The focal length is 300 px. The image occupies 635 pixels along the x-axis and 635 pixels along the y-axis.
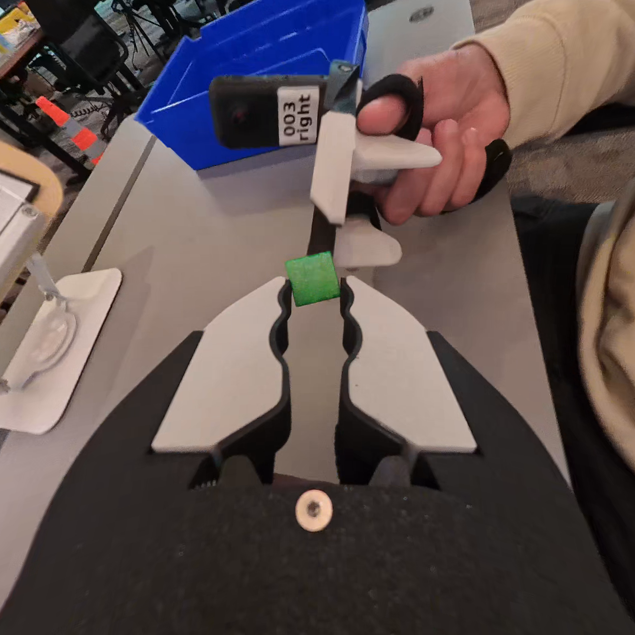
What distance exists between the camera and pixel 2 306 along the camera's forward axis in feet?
4.749

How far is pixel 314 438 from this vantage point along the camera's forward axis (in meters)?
0.242

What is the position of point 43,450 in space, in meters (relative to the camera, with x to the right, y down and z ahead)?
(-0.312, 0.150, 0.350)

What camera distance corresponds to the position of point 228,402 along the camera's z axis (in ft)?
0.238

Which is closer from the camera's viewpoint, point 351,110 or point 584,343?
point 351,110

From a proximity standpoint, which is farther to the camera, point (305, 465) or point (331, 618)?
point (305, 465)

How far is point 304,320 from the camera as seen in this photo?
289 millimetres

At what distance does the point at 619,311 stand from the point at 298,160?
0.386 m

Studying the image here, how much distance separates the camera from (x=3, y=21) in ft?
6.441

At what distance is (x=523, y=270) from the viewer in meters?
0.231

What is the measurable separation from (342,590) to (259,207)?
0.393 metres

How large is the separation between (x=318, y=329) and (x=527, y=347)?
16.2 centimetres

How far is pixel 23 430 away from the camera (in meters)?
0.372

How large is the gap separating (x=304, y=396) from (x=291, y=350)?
1.77 inches

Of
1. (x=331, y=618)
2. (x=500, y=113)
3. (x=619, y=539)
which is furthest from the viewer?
(x=619, y=539)

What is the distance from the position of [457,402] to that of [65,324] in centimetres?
52.0

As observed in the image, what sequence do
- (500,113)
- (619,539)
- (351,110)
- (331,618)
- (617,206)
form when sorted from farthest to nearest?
(617,206) → (619,539) → (500,113) → (351,110) → (331,618)

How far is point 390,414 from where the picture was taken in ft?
0.230

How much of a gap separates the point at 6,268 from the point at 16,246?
0.024 meters

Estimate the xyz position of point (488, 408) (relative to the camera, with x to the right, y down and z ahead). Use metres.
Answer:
(0.040, 0.021, 0.071)

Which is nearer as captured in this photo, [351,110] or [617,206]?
[351,110]

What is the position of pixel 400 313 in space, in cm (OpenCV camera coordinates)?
(2.8, -0.2, 10.2)

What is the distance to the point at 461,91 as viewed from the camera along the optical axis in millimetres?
185
